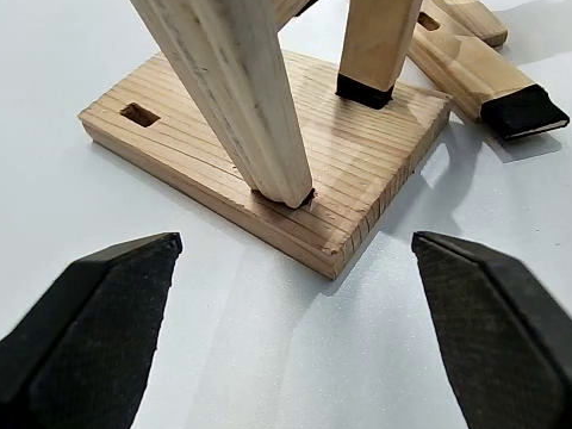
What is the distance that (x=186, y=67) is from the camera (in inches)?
4.61

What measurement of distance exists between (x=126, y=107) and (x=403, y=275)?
23.0 cm

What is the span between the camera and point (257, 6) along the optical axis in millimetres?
96

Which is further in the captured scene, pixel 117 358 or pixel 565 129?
pixel 565 129

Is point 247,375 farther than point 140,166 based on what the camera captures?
No

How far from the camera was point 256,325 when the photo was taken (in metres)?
0.189

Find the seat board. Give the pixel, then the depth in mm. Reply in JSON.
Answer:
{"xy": [205, 157], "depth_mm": 232}

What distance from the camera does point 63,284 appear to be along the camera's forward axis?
65 millimetres

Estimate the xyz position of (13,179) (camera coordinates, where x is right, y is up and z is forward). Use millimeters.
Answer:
(-217, 28, 288)

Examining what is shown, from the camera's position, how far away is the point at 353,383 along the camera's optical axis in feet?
0.547

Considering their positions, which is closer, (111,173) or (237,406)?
(237,406)

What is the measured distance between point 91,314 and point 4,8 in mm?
626

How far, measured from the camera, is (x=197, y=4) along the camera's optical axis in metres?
0.089

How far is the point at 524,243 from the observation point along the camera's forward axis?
192 millimetres

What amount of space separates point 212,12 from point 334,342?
150mm

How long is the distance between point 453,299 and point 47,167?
316 millimetres

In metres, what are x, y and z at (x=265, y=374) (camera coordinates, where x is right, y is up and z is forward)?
(-0.010, -0.078, 0.175)

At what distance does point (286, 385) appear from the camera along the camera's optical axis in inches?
6.71
